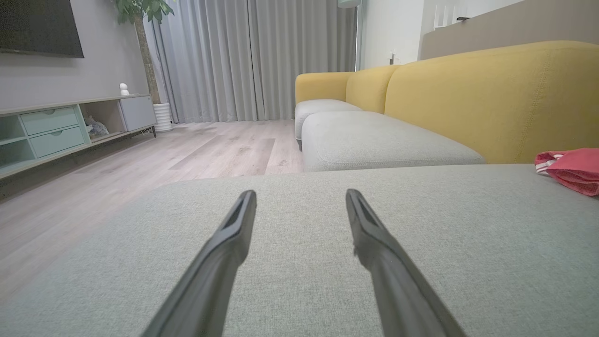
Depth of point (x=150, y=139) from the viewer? 2.60 metres
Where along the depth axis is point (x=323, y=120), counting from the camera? 1.24 metres
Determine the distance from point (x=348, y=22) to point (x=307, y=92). 1.42 metres
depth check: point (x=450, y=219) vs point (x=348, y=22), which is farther Point (x=348, y=22)
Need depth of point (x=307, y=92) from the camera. 2.76 metres
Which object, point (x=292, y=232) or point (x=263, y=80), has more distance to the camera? Point (x=263, y=80)
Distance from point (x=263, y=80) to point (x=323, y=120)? 2.62 metres
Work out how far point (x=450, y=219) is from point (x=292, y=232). 0.21 metres
